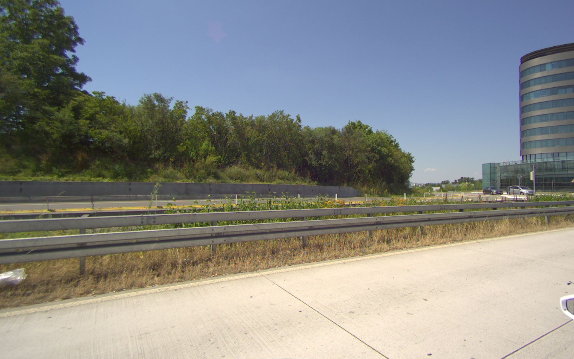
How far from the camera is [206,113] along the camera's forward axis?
82.4 feet

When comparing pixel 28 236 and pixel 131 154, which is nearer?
pixel 28 236

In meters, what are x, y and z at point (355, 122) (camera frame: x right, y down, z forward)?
(9.32, -7.97, 41.20)

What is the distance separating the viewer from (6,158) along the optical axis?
16.3 meters

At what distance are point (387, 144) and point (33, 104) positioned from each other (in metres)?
40.1

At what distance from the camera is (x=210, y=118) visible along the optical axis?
24632 millimetres

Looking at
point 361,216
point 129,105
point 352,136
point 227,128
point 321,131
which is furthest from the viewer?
point 352,136

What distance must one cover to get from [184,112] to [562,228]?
23.8 m

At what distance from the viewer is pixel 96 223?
14.7 feet

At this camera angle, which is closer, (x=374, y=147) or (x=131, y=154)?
(x=131, y=154)

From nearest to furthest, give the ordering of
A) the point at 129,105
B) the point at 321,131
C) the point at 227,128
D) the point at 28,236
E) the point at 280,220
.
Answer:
the point at 28,236 < the point at 280,220 < the point at 129,105 < the point at 227,128 < the point at 321,131

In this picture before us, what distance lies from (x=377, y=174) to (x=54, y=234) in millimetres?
38841

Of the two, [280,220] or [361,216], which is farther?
[361,216]

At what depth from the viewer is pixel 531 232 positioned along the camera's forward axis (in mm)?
9265

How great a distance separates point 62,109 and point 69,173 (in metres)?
3.88

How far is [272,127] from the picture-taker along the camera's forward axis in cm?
3074

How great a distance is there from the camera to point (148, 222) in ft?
15.9

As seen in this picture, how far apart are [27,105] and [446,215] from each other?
974 inches

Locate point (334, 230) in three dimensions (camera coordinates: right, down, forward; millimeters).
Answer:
(995, 1028, 6504)

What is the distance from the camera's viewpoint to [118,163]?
19.6 metres

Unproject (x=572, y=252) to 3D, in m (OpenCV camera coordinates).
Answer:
(6.34, 1.51, 6.58)

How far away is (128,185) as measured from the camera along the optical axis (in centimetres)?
1809

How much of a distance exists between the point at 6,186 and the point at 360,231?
17.7 meters
